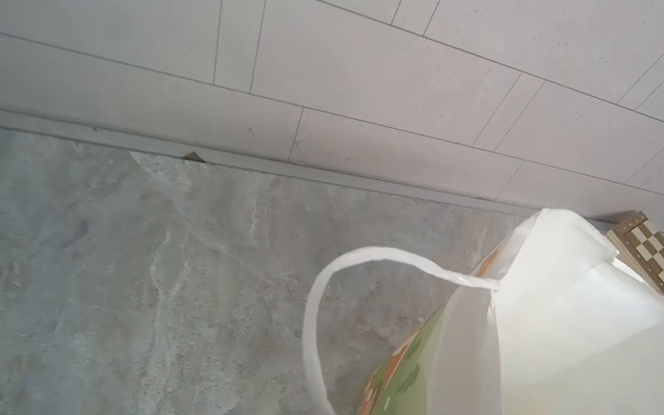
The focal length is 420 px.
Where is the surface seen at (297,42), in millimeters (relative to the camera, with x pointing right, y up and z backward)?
(-31, 160, -454)

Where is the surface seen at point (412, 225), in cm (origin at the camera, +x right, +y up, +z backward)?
(10.9, -2.3, -55.0)

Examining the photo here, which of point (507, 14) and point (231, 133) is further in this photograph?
point (231, 133)

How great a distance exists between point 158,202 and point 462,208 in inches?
15.09

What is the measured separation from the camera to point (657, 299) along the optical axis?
25.6cm

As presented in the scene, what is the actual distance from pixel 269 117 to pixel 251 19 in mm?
115

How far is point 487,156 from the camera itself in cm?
58.4

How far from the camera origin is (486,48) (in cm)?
45.6

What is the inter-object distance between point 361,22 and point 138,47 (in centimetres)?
22.0

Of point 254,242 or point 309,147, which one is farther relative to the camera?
point 309,147

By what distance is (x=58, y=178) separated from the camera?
1.517ft

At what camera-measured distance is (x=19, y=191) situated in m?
0.446

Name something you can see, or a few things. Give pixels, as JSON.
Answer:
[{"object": "white cord handle", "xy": [311, 353]}]

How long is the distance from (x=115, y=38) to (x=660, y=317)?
521 mm

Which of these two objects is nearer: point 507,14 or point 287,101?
point 507,14

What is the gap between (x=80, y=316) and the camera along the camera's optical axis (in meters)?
0.396

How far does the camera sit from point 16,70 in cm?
47.8

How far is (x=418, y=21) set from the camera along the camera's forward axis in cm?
43.4
